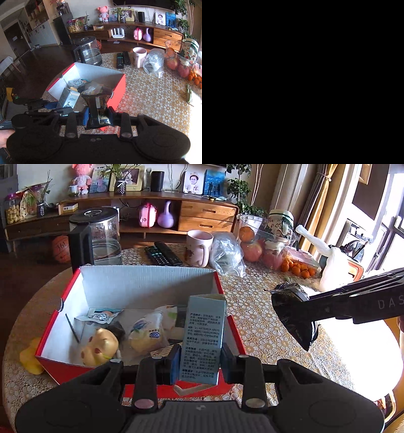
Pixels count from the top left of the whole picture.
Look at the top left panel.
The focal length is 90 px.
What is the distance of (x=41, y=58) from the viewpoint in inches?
94.71

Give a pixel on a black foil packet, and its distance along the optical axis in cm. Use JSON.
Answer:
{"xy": [99, 107], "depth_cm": 12.7}

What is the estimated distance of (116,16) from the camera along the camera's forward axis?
149.1cm

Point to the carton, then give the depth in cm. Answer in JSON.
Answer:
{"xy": [69, 99], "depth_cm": 21.1}

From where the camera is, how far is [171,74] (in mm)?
418

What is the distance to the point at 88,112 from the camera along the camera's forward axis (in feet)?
0.41

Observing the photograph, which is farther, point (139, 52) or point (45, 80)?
point (45, 80)

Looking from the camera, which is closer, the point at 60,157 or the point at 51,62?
the point at 60,157

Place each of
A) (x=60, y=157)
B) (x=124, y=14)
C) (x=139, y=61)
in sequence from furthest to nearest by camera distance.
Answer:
(x=124, y=14) → (x=139, y=61) → (x=60, y=157)

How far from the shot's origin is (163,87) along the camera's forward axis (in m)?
0.38

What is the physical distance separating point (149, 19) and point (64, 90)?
6.250ft

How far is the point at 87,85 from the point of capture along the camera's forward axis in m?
0.49

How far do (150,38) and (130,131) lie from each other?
1.70 metres

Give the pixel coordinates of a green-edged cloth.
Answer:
(192, 96)

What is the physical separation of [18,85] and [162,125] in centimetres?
275.1

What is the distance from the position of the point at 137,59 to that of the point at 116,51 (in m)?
1.26

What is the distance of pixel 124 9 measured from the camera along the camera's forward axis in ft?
4.23

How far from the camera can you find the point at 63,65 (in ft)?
5.80

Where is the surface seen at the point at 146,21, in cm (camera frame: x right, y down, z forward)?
(88.8, -120.7, 128.7)

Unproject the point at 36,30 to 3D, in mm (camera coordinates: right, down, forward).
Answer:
(-2486, -2218, 2628)
